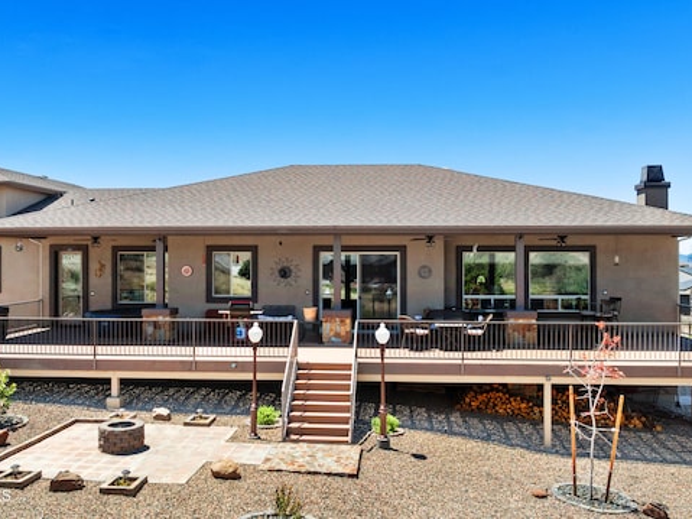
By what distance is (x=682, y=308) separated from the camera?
48.0ft

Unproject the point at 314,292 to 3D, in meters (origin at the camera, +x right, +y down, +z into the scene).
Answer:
(-0.88, 0.92, 14.73)

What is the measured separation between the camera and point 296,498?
22.3 feet

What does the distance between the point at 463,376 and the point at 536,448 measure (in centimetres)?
185

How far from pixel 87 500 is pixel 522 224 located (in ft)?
32.4

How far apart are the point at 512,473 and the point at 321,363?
4.04 meters

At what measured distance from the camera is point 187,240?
1505cm

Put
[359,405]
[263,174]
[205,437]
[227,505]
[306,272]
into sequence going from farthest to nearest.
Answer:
1. [263,174]
2. [306,272]
3. [359,405]
4. [205,437]
5. [227,505]

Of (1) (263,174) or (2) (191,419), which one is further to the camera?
(1) (263,174)

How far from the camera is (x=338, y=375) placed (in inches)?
408

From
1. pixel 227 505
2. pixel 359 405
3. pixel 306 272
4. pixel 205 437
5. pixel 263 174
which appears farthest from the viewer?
pixel 263 174

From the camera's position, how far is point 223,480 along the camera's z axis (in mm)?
7322

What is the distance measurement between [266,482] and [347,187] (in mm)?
10500

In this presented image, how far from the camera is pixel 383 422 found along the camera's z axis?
9141 mm

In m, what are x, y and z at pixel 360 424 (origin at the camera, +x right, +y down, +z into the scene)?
(0.28, 3.16, 10.17)

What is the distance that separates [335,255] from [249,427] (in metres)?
4.44

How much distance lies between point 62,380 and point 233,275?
193 inches

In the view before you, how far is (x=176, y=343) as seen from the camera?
41.6 ft

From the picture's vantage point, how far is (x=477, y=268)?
48.6 ft

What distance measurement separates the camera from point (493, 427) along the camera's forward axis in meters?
10.8

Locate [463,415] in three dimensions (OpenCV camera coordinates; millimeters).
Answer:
(2505, 3339, 11314)

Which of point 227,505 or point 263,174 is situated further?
point 263,174

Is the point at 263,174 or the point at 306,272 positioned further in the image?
the point at 263,174
